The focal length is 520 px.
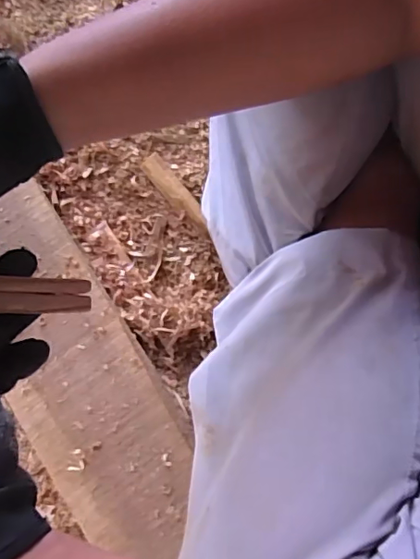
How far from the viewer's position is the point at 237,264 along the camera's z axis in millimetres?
464

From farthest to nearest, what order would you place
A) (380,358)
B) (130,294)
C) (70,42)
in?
1. (130,294)
2. (380,358)
3. (70,42)

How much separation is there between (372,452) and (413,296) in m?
0.12

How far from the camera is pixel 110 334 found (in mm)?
462

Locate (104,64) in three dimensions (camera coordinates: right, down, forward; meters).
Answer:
(-0.056, -0.114, 0.257)

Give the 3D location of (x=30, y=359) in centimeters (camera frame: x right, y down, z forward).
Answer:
(-10.7, 4.7, 30.7)

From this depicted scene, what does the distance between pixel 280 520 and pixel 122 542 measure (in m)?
0.20

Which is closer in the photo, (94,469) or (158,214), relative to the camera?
(94,469)

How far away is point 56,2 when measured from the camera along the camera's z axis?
1.686 feet

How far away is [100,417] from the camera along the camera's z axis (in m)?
0.46

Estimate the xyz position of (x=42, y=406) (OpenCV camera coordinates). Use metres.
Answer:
(-0.145, 0.106, 0.450)

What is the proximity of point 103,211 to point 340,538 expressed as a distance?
13.80 inches

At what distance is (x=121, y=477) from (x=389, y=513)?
0.22 metres

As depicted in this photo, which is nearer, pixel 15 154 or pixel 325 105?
pixel 15 154

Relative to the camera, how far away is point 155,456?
46.0 cm

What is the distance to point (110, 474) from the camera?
45.3cm

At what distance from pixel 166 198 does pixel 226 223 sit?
0.293ft

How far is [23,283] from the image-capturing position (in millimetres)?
294

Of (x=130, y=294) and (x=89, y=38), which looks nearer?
(x=89, y=38)

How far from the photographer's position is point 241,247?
0.45m

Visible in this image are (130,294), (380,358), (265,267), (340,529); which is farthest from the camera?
(130,294)

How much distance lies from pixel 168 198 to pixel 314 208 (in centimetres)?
16.2

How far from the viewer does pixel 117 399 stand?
45.8 cm
